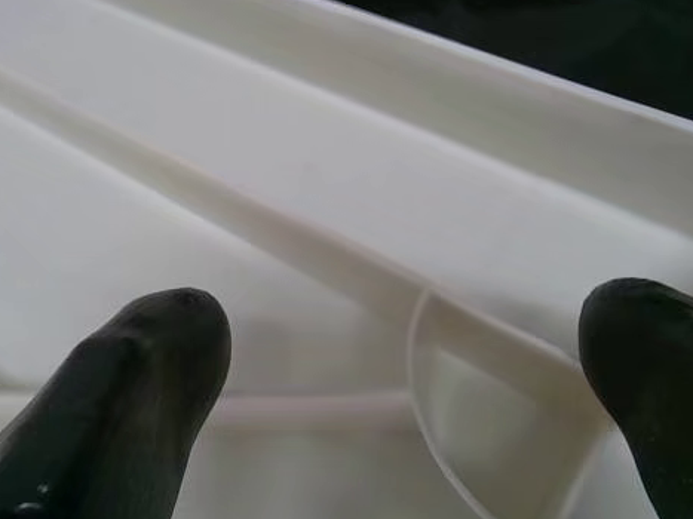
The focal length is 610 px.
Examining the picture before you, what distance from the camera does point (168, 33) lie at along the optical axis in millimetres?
175

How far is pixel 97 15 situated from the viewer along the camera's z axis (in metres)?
0.18

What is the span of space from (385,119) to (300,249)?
1.62 inches

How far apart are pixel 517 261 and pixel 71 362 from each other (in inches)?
3.50

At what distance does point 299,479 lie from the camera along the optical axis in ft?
0.37

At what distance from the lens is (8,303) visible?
0.14 m

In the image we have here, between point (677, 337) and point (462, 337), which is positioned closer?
point (677, 337)

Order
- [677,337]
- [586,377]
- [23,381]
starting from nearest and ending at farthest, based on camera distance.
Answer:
[677,337]
[586,377]
[23,381]

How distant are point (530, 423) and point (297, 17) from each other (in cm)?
11.3

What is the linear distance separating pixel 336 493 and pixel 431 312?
0.128ft

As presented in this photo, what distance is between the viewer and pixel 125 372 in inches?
2.66

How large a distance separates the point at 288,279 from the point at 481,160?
2.08 inches

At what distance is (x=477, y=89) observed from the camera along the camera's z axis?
5.35 inches

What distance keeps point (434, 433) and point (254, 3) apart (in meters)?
0.12

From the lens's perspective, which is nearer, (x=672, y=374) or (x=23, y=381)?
(x=672, y=374)

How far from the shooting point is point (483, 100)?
13.6 centimetres

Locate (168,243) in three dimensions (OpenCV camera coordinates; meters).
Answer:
(-0.043, -0.004, 0.147)

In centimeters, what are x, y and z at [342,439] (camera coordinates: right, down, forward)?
(-0.1, 3.4, 11.3)

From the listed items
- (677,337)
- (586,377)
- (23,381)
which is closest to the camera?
(677,337)

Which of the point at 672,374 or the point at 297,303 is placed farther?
the point at 297,303

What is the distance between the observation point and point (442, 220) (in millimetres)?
135

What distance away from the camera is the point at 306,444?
0.374 feet

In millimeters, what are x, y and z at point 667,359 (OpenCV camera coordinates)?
(41, 13, 76)
